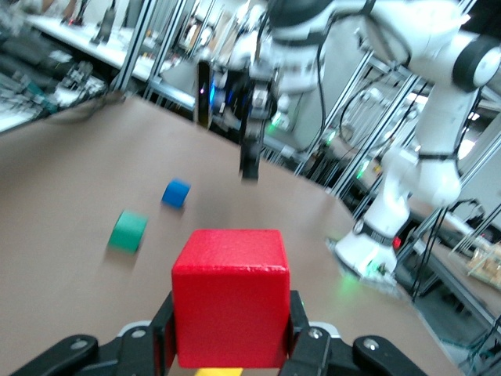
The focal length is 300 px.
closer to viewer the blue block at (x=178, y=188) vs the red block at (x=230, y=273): the red block
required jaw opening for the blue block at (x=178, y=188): 2.1in
